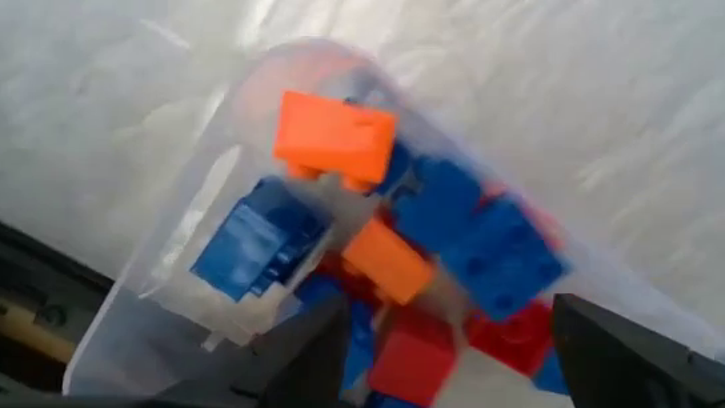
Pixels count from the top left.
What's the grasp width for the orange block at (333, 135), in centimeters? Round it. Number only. 2
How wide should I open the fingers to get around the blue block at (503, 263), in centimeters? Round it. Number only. 3
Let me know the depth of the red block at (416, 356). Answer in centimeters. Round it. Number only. 17
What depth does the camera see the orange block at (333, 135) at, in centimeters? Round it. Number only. 12
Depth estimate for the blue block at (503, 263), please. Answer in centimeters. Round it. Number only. 15
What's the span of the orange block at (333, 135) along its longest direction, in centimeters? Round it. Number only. 3
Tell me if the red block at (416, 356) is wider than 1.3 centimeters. Yes
